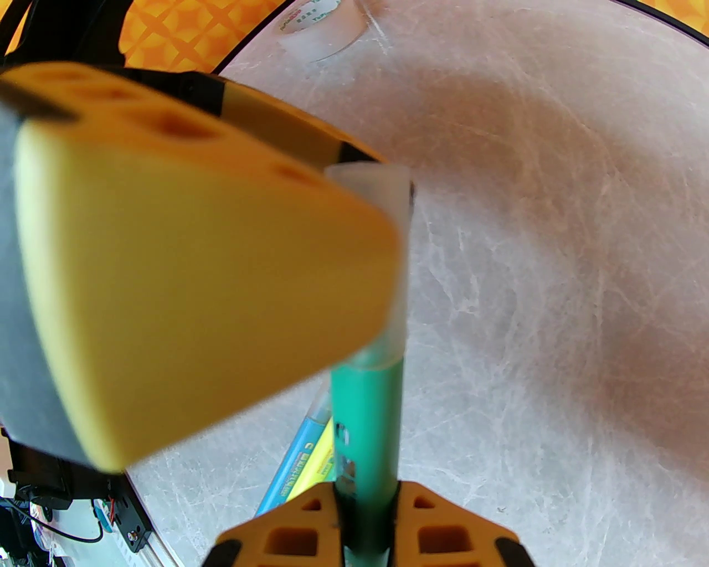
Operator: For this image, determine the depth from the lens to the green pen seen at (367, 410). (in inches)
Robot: Roughly 2.7 inches
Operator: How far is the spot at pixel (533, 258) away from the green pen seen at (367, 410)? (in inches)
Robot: Roughly 6.4 inches
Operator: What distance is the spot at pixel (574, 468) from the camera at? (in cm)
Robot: Roughly 15.5 centimeters
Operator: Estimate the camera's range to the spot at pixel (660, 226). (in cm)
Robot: Roughly 15.8 centimeters
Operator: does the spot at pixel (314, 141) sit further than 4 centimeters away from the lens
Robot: Yes
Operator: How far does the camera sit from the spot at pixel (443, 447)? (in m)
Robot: Roughly 0.189 meters
